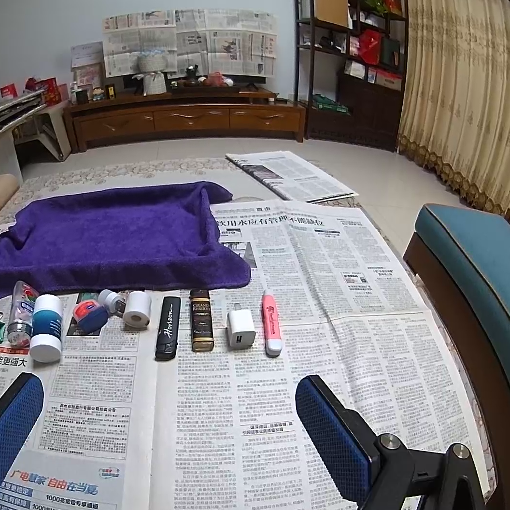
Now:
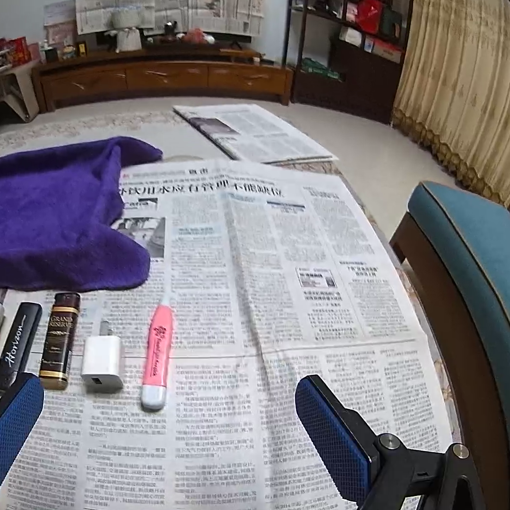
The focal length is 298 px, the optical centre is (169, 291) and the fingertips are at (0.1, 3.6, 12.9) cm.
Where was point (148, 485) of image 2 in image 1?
[280, 402]
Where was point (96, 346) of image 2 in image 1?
[238, 316]
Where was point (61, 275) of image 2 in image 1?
[195, 277]
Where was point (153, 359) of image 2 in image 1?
[270, 325]
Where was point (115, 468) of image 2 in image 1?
[257, 394]
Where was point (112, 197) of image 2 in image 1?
[215, 226]
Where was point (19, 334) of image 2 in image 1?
[171, 317]
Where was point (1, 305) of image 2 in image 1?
[149, 298]
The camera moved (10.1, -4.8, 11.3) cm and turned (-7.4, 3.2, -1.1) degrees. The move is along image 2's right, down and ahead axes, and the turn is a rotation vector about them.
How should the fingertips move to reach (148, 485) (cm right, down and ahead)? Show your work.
Match in image 1: (280, 402)
Lens distortion: too large to triangulate
Depth ≈ 15.6 cm
Right of the camera ≈ -1.3 cm
Down from the camera ≈ 12.0 cm
Offset = (right, down, depth) − fingertips = (-1.3, 12.0, 15.6) − (0.1, 3.6, 12.9) = (-1.4, 8.4, 2.7) cm
Between the fingers? no
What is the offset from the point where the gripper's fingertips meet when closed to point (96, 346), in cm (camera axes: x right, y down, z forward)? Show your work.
Match in image 1: (238, 316)
Lens distortion: small
Corrected for the turn = (238, 316) rotated by (7.4, -3.2, 1.1) degrees = (220, 279)
Disparity in x = 220 − 96 = 124 px
Pixels from centre = 220 − 169 = 51 px
Depth = (focal length × move right − pixels from centre × move ahead) / disparity = (298 × 10.1 − 51 × 11.3) / 124 = (3009.8 − 576.3) / 124 = 2433.5 / 124 = 19.6 cm
Right of the camera = (x − centre x) × depth / focal length = (96 − 169) × 19.6 / 298 = -4.8 cm
Down from the camera = (y − centre y) × depth / focal length = (346 − 291) × 19.6 / 298 = 3.6 cm
Offset = (right, down, depth) − fingertips = (-4.8, 3.6, 19.6) − (0.1, 3.6, 12.9) = (-4.9, 0.0, 6.7) cm
Between the fingers? no
